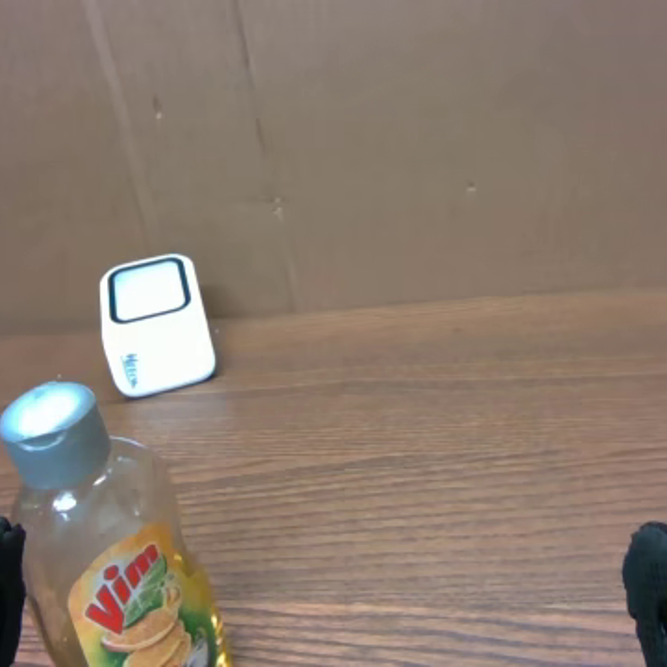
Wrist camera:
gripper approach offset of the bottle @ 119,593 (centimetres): 8.3
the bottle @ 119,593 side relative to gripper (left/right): left
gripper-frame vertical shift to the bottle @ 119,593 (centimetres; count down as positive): 10.3
